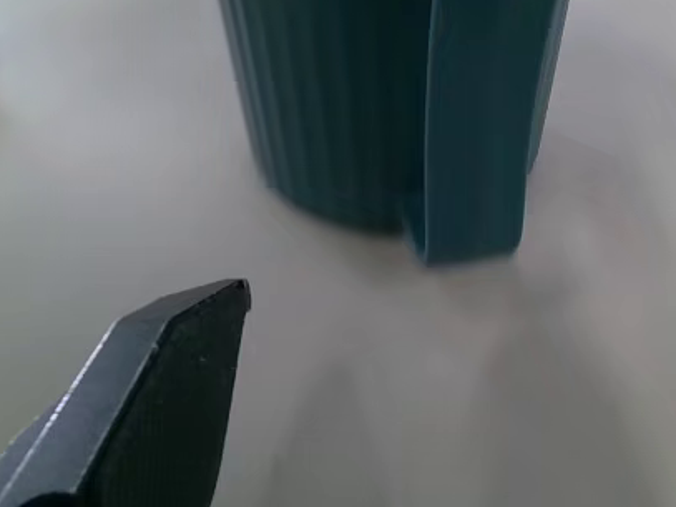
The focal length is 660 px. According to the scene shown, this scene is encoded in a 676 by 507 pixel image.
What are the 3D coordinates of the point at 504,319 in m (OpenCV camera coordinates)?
(0.036, 0.014, 0.137)

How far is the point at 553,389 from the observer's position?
0.409 feet

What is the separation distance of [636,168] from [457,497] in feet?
0.34

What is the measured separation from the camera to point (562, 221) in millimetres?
156

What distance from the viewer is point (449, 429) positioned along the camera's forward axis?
121 millimetres

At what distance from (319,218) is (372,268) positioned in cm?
2.2

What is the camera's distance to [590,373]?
0.415 ft

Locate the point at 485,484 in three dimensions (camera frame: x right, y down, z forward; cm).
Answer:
(2.6, 4.1, 11.3)

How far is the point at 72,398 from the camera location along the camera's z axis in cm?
6.6

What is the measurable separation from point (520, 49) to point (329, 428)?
74 millimetres

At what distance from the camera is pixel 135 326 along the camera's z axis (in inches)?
3.02

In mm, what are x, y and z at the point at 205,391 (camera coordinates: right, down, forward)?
(-16, 17, 83)

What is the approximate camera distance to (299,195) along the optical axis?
0.16 m

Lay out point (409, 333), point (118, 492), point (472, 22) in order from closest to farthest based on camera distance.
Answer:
point (118, 492)
point (472, 22)
point (409, 333)

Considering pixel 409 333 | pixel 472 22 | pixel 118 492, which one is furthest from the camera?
pixel 409 333

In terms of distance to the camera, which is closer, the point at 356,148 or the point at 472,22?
the point at 472,22

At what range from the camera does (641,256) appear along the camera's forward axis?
146 mm

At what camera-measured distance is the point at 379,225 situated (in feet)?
0.52

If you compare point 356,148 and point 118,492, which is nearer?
point 118,492

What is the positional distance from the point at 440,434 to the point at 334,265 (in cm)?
4.9

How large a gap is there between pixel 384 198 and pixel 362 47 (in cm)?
4.0

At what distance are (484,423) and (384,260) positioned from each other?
0.05m

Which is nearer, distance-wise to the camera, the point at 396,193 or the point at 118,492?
the point at 118,492
